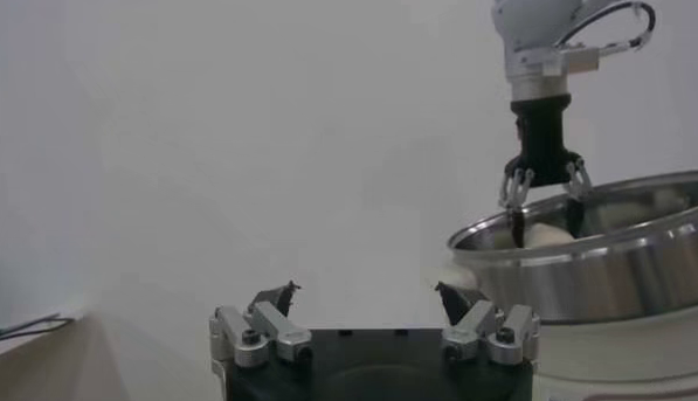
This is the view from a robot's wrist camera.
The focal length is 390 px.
The camera depth at the spot at pixel [90, 27] is 59.1 cm.
The spot at pixel [182, 392] is at a depth of 63.7 cm.
The distance from the camera to the spot at pixel [121, 147] is 60.7 cm.
